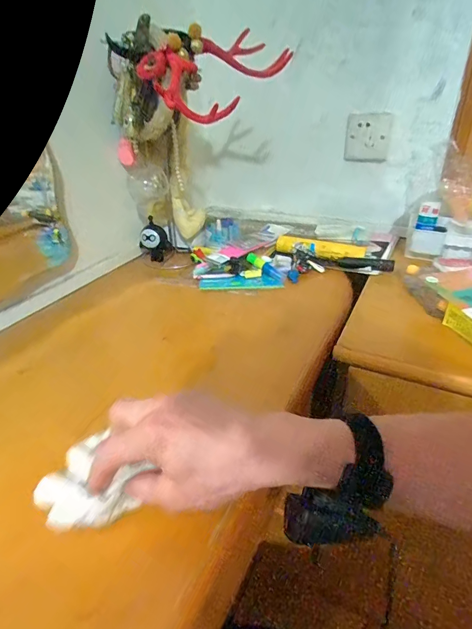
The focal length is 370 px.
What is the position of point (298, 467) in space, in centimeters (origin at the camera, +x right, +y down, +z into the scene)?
(4.3, 10.5, 25.5)

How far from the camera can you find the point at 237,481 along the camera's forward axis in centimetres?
25.3

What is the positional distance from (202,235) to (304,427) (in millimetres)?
593

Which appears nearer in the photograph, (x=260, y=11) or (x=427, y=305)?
(x=427, y=305)

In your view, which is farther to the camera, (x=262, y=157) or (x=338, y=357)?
(x=262, y=157)

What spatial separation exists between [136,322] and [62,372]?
5.30 inches

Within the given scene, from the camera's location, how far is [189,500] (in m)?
0.26

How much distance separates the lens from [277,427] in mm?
275

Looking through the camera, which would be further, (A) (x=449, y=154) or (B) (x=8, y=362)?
(A) (x=449, y=154)

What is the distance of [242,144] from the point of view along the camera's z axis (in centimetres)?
101.7

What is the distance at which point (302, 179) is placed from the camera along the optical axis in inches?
43.56

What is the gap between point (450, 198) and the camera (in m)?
0.66

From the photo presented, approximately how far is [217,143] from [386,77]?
1.377ft

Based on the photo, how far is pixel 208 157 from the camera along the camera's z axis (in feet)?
3.41

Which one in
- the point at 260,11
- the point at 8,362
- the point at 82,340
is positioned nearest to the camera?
the point at 8,362

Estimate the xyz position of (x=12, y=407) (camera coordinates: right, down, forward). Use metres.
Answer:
(-0.258, 0.108, 0.431)

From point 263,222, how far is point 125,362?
60.4 cm

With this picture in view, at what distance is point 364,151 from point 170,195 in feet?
1.40

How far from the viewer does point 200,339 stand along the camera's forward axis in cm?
60.2

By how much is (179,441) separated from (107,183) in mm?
656

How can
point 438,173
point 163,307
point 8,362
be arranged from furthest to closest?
point 438,173 > point 163,307 > point 8,362

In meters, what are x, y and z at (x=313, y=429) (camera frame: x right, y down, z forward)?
(0.057, 0.085, 0.274)

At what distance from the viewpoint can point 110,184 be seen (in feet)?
2.50
